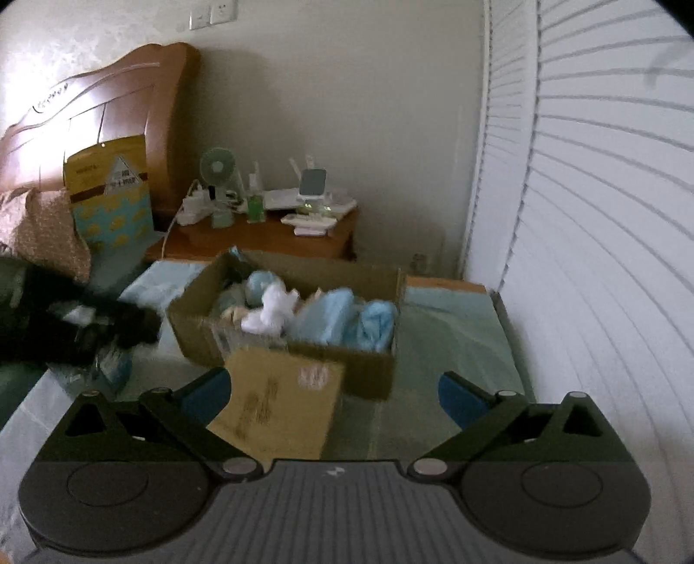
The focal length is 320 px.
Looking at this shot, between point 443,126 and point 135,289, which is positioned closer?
point 135,289

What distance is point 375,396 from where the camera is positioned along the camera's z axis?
28.3 centimetres

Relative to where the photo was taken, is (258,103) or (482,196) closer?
(482,196)

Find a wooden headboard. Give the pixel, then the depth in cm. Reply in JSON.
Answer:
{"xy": [100, 100], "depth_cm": 74.5}

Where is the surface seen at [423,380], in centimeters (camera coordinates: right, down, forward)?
(8.2, 8.0, 30.3)

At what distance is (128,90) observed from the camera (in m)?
0.719

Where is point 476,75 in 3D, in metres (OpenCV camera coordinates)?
(0.370, -0.607, 0.669)

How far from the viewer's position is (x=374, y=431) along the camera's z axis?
25.8cm

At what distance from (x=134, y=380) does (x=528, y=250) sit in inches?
19.48

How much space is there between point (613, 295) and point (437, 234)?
81.3 centimetres

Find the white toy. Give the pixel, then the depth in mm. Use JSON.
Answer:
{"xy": [271, 310], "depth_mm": 295}

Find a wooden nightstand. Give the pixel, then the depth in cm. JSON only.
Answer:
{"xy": [260, 239], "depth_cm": 73.1}

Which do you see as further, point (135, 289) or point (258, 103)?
point (258, 103)

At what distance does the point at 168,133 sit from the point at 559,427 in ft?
3.256

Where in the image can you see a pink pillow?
(39, 230)

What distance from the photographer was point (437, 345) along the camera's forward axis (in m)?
0.344

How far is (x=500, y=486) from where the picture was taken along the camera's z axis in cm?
4.6

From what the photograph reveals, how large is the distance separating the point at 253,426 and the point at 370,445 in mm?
103

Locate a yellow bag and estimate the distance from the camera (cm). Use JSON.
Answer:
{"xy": [109, 191], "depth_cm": 67.4}

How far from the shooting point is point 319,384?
23.0 cm

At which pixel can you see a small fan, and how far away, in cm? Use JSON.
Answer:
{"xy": [217, 167], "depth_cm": 73.8}

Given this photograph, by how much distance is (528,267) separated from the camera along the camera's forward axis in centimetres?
35.9

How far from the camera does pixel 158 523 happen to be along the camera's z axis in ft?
0.117
